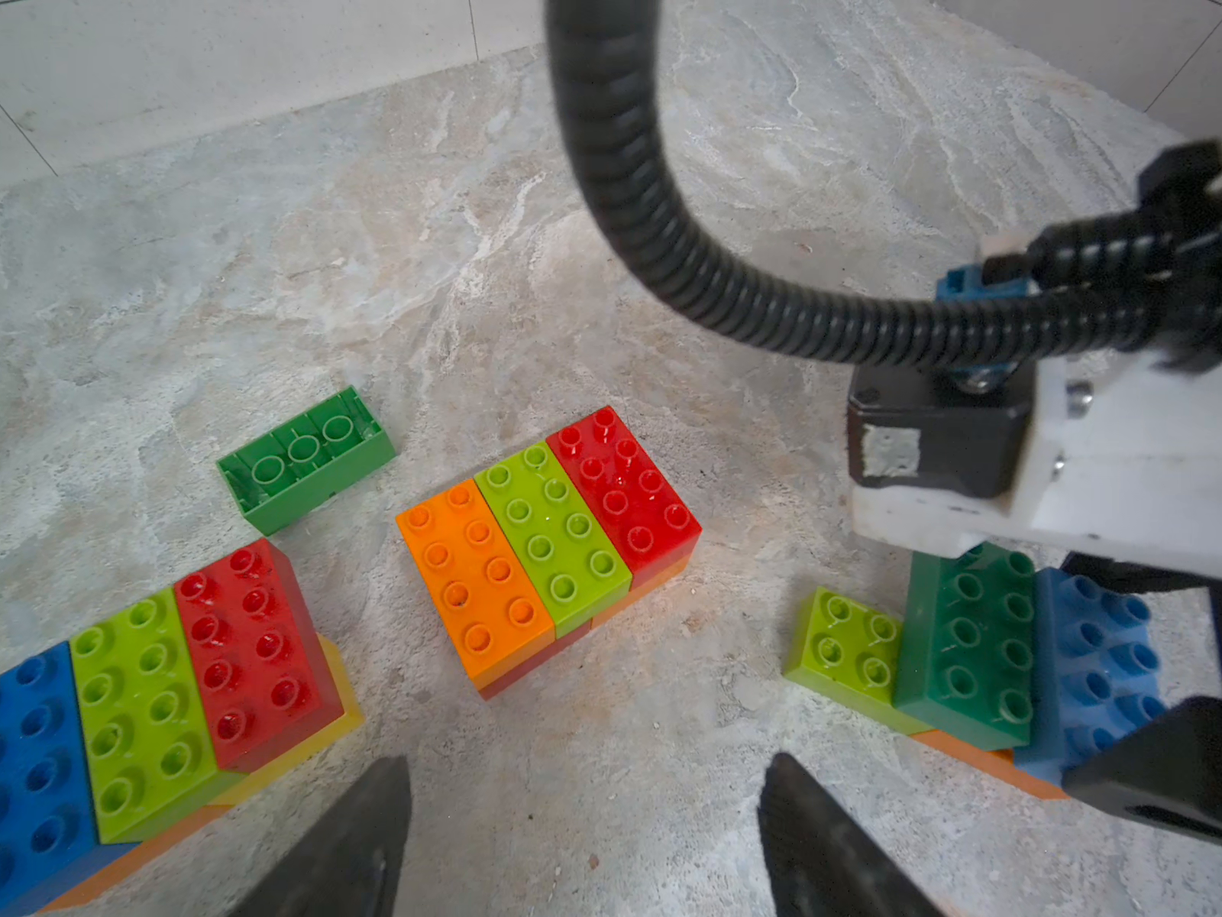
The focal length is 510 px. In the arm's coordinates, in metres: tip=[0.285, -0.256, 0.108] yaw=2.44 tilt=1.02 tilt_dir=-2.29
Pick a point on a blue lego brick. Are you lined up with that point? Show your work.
Blue lego brick: at (1097, 663)
Going straight down, the gripper lands at: (580, 793)
Offset right in the image ≈ 0.154 m
Offset up in the image ≈ 0.028 m
Image right, in the arm's axes = (cos(yaw), sin(yaw)) = (cos(2.44), sin(2.44)) = (-0.764, 0.645)
Image up, in the arm's axes = (-sin(yaw), cos(yaw)) = (-0.645, -0.764)
Move = offset right * image right + offset up * image up = 0.154 * (-0.764, 0.645) + 0.028 * (-0.645, -0.764) = (-0.136, 0.078) m
Goal = tip + move = (0.285, -0.256) + (-0.136, 0.078) = (0.149, -0.178) m
Length of the move = sqrt((-0.136)^2 + 0.078^2) = 0.157 m
Lined up (within 0.02 m)? 0.157 >= 0.02, so no
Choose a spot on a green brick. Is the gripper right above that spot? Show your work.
Green brick: at (328, 447)
Going straight down, the gripper lands at: (580, 793)
Offset right in the image ≈ -0.111 m
Offset up in the image ≈ 0.124 m
Image right, in the arm's axes = (cos(yaw), sin(yaw)) = (cos(2.44), sin(2.44)) = (-0.764, 0.645)
Image up, in the arm's axes = (-sin(yaw), cos(yaw)) = (-0.645, -0.764)
Move = offset right * image right + offset up * image up = -0.111 * (-0.764, 0.645) + 0.124 * (-0.645, -0.764) = (0.005, -0.166) m
Goal = tip + move = (0.285, -0.256) + (0.005, -0.166) = (0.290, -0.422) m
Length of the move = sqrt(0.005^2 + (-0.166)^2) = 0.166 m
Lined up (within 0.02 m)? 0.166 >= 0.02, so no
